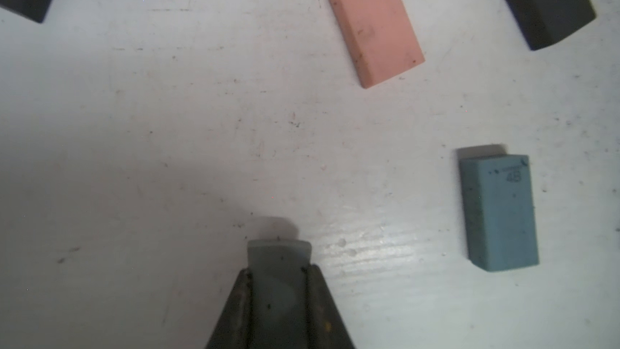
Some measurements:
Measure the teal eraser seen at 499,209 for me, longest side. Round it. around 2 inches
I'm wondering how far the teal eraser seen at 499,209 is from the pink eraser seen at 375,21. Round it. around 4 inches
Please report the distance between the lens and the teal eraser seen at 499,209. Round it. around 4 inches
